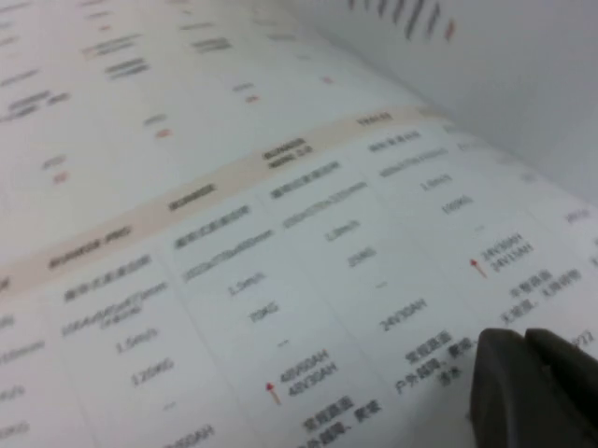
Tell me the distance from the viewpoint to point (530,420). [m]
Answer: 0.078m from the camera.
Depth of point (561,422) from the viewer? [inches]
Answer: Around 3.1in.
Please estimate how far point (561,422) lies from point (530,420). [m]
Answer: My estimate is 0.004m.
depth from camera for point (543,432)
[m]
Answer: Its depth is about 0.075m.
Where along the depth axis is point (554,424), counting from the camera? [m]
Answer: Approximately 0.077m.
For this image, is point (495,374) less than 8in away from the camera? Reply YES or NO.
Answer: YES.
